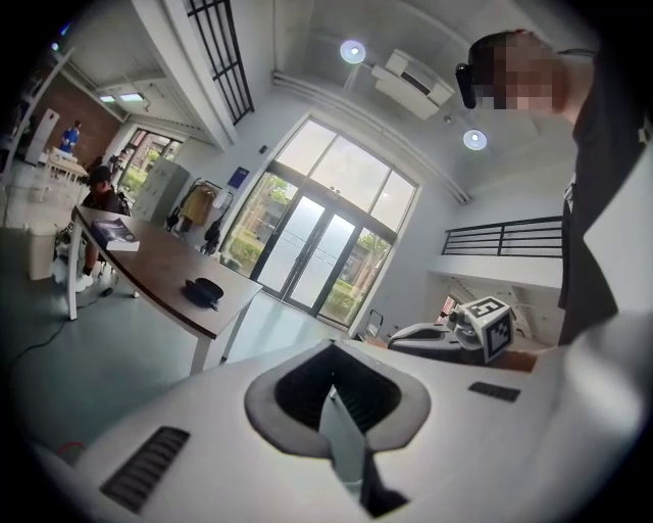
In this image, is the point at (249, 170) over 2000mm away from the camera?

yes

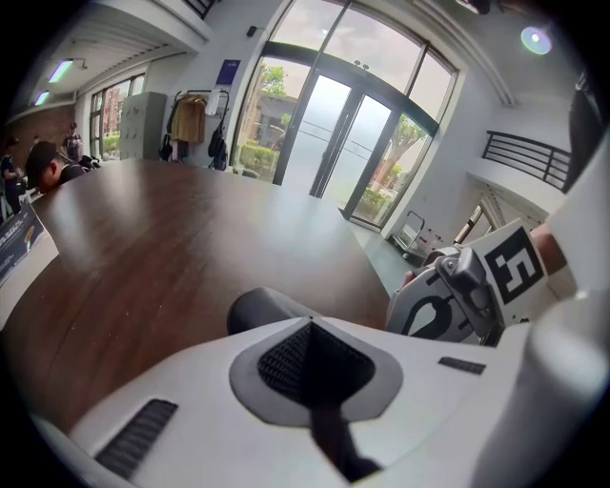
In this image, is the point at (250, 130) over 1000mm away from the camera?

yes

